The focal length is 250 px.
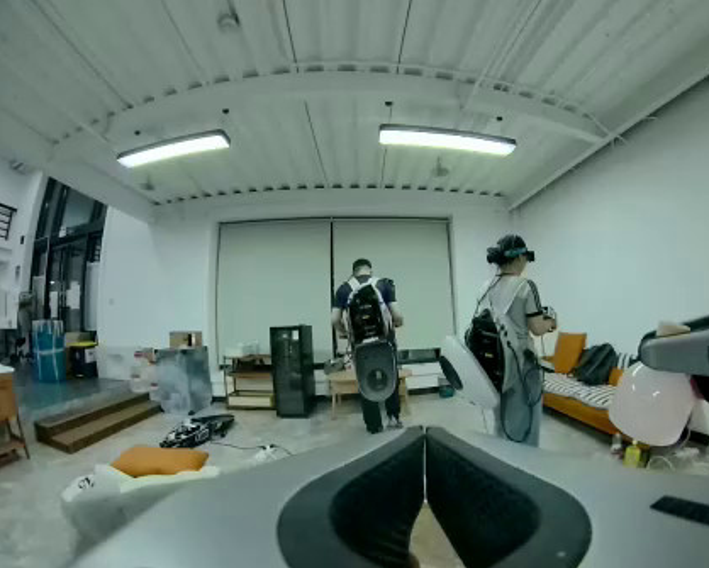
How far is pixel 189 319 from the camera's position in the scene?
148.51 inches

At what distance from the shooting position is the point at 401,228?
395.3cm

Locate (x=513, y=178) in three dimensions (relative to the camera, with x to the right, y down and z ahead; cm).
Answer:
(219.3, -158.4, 309.8)

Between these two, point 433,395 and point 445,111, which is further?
point 433,395

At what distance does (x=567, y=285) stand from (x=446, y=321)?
1821 mm

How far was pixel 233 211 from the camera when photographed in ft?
12.80

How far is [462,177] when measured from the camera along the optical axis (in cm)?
327.6

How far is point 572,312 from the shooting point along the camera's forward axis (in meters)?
2.42

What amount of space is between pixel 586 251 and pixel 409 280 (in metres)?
2.46

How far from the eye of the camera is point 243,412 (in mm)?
3085

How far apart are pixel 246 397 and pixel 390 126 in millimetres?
3565

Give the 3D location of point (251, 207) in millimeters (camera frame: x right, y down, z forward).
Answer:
(-1570, -1150, 3875)

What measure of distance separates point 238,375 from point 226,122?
10.081 ft

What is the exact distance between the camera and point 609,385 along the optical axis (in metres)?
1.56

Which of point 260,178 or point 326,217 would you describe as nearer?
point 260,178

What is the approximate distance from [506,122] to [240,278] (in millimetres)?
4062

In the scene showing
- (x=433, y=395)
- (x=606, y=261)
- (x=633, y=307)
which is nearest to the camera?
(x=633, y=307)

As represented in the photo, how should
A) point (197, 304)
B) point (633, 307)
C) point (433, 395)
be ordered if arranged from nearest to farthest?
point (633, 307) < point (433, 395) < point (197, 304)

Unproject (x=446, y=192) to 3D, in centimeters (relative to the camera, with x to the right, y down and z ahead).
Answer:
(139.8, -147.6, 375.1)

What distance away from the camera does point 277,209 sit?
12.612 ft

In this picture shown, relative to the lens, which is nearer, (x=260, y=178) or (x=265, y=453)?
(x=265, y=453)

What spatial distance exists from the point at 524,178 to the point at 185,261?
17.178 feet

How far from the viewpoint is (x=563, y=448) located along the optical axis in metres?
1.34
